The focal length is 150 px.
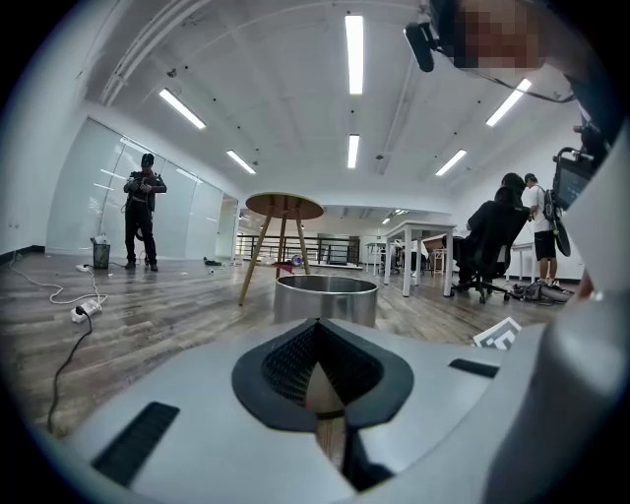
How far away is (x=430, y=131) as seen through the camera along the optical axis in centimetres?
248.6

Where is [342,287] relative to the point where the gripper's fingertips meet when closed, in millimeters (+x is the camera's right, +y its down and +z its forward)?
(70, 57, 315)

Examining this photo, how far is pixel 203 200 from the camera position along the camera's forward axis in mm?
3663

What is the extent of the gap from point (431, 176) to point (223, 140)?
676.1 centimetres

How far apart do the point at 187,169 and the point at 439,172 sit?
679.7 centimetres

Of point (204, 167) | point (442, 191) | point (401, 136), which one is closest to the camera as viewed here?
point (401, 136)

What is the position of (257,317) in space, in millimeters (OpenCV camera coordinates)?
(-311, 360, 728)

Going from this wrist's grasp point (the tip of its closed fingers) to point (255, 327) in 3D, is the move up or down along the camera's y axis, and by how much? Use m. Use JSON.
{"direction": "down", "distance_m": 0.307}

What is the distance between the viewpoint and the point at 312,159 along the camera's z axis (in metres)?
4.573

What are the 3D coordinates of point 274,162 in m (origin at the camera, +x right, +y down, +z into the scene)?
(-1.487, -3.153, 4.803)

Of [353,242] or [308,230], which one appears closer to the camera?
[353,242]

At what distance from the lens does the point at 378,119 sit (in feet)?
8.761

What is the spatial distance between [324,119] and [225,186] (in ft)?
12.347

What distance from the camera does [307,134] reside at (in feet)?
11.374

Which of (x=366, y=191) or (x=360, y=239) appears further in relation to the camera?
(x=360, y=239)

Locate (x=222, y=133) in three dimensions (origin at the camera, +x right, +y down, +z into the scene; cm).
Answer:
(-251.5, -319.0, 303.4)

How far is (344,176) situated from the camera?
15.888 feet

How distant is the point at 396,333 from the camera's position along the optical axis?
0.612 metres

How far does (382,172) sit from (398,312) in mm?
5127

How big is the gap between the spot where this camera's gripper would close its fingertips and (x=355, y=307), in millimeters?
150

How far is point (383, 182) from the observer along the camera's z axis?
4637mm

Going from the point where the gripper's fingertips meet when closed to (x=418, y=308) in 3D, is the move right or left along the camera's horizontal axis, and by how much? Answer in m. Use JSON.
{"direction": "right", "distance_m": 0.781}

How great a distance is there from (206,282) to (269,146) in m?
4.445

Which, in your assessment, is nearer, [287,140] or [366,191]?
[287,140]

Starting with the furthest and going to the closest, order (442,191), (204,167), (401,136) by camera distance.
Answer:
(442,191) > (204,167) > (401,136)

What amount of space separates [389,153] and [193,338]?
5111mm

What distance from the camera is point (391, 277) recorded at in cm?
301.8
